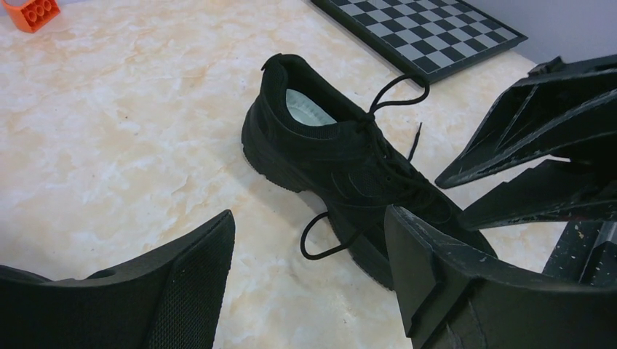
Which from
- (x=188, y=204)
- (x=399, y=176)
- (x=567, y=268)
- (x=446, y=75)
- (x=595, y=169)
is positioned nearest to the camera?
(x=595, y=169)

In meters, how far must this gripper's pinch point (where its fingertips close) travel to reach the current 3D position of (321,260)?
0.155

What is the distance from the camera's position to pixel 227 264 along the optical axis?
12.5 centimetres

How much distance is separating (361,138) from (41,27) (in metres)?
0.484

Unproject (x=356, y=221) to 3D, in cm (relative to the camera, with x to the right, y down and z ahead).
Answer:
(3.7, 4.0, 27.1)

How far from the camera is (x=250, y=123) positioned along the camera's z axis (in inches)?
12.53

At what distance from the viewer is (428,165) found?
0.388 metres

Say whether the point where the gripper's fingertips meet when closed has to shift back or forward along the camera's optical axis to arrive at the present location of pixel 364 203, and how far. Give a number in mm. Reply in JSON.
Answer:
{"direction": "forward", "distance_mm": 109}

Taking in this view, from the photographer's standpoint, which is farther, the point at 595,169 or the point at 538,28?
the point at 538,28

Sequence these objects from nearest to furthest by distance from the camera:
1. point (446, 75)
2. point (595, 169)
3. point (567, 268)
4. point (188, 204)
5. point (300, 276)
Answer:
point (595, 169) < point (300, 276) < point (188, 204) < point (567, 268) < point (446, 75)

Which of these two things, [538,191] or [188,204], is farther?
[188,204]

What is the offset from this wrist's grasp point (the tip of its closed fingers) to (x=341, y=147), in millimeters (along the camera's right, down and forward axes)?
(23, -41, 107)

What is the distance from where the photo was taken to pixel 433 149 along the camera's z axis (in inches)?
16.00

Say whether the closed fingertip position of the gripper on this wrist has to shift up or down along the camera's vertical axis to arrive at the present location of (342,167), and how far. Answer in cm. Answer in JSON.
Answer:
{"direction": "up", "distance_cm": 2.5}

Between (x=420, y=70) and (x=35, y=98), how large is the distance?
0.501 m

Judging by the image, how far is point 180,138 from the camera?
0.353m

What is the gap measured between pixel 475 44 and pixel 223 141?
47.9 centimetres

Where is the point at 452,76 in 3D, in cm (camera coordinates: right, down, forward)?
(23.0, -16.3, 51.9)

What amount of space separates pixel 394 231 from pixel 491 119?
0.122 m

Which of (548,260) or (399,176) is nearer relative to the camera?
(399,176)

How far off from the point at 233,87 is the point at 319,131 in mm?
208

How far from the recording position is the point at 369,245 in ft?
0.891

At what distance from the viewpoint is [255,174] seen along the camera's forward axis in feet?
1.113

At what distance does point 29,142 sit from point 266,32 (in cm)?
35.2

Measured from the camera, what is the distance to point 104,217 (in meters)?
0.284

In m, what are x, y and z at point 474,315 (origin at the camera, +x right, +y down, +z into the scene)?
(0.035, 0.031, 0.068)

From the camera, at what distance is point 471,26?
602 mm
